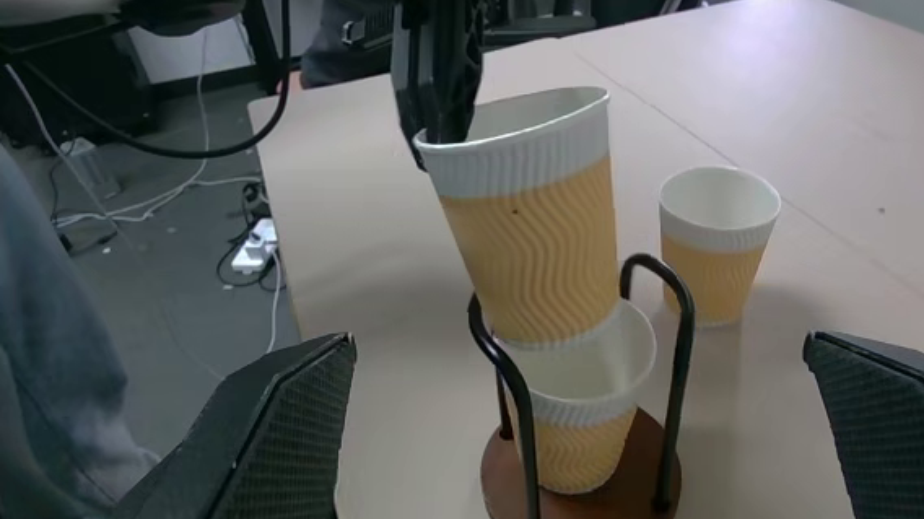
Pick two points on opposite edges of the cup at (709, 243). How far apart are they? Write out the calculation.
Physical size ≈ 6.1 cm
Endpoints: (661, 226), (759, 262)
Apparent size = √((759 - 661)² + (262 - 226)²) = 104 px
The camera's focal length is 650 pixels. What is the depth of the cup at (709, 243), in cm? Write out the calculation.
Depth = focal length × physical size / apparent size = 650 × 6.1 / 104 = 38.1 cm
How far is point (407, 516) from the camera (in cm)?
32.1
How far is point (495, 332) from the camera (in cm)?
26.1
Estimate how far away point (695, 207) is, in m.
0.41
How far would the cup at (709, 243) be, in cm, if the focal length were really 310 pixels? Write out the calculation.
Depth = focal length × physical size / apparent size = 310 × 6.1 / 104 = 18.2 cm
